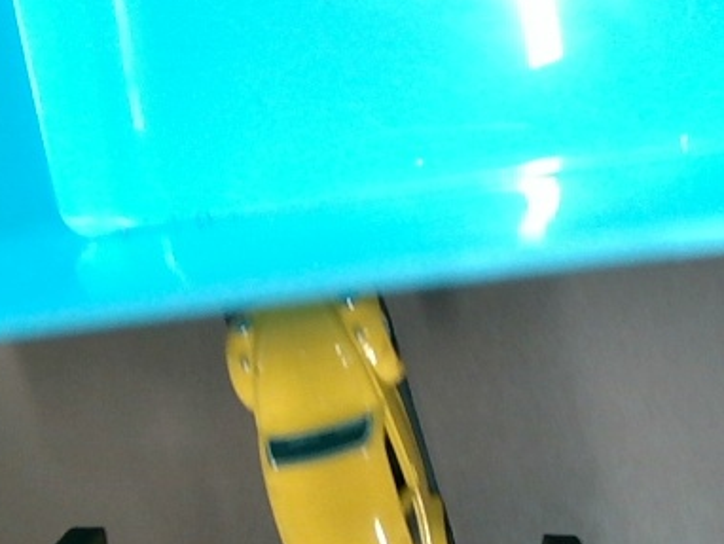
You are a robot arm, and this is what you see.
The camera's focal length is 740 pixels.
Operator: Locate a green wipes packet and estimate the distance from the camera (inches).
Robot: Green wipes packet not found.
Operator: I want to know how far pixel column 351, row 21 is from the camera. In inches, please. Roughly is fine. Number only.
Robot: 8
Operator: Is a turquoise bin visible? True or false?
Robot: True.
